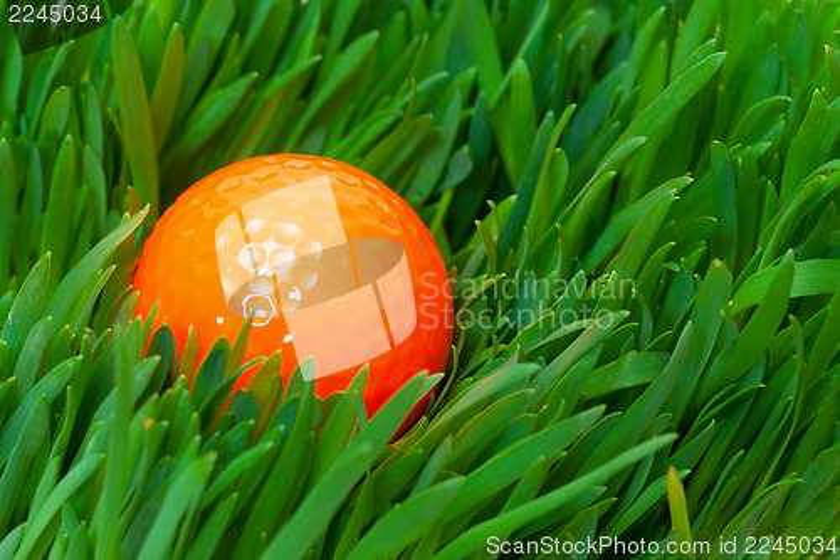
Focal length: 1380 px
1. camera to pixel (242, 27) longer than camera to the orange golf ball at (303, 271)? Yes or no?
Yes.
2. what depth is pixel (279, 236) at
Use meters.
0.18 meters.
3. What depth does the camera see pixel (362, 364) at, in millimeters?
181 millimeters.
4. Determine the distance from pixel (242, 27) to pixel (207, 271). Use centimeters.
6 centimeters.
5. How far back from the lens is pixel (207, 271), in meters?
0.18 meters.
